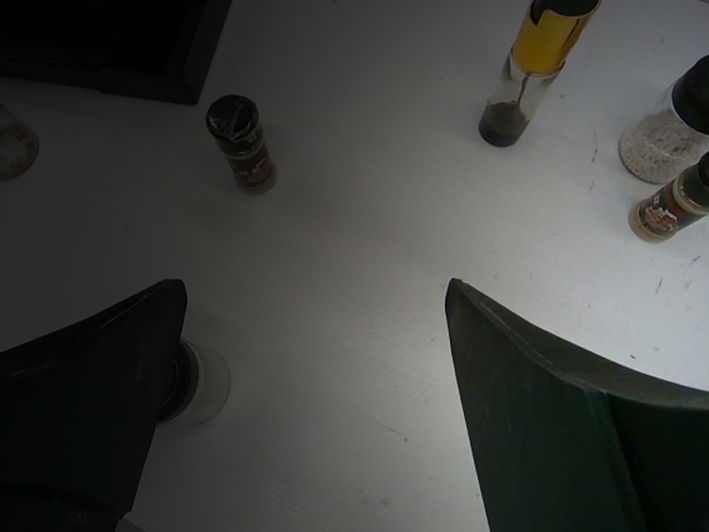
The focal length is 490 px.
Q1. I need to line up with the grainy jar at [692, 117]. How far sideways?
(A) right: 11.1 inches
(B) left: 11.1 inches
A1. (A)

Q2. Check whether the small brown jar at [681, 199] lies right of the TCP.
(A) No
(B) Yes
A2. (B)

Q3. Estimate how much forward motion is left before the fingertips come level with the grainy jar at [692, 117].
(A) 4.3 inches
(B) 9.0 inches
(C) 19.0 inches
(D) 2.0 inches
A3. (B)

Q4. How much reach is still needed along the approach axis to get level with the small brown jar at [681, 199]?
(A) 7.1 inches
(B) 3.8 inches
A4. (A)

